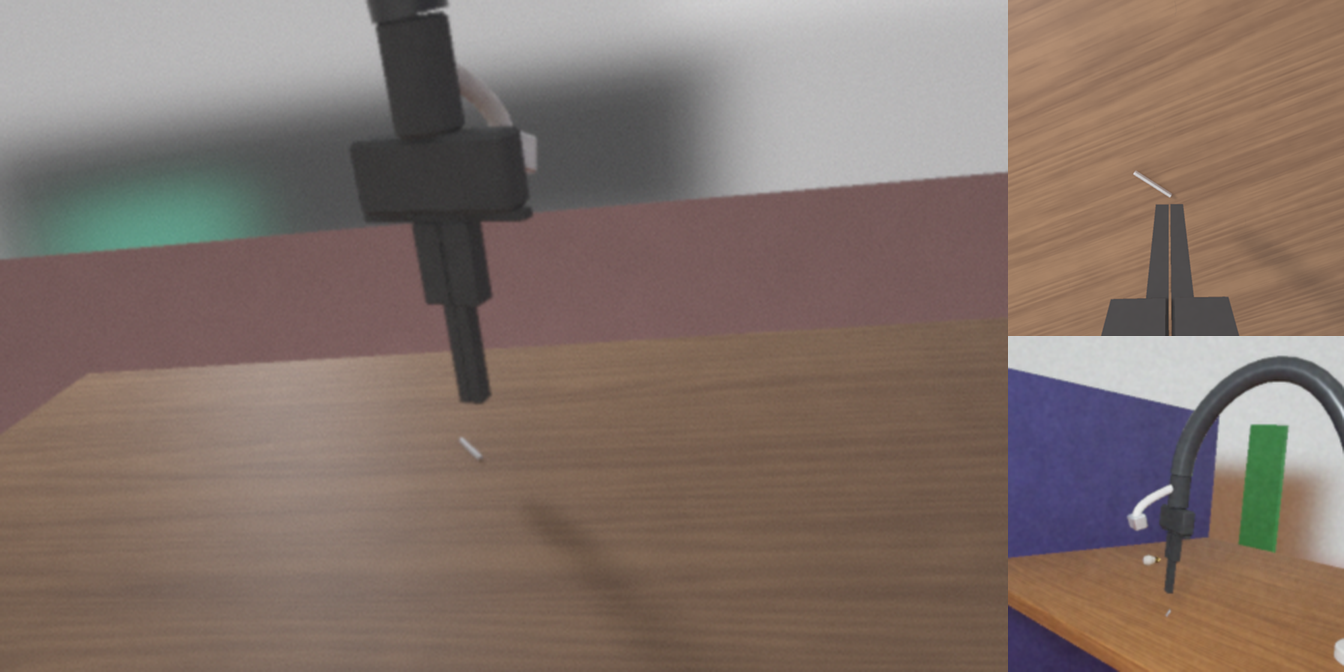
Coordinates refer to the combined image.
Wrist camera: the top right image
wrist cam: the driver bit at 1152,183 above or below the jaws' center line, how far
(in centimeters)
Answer:
0.3 up
quick check: the driver bit at 1152,183 left or right of the tool tip
Answer:
left
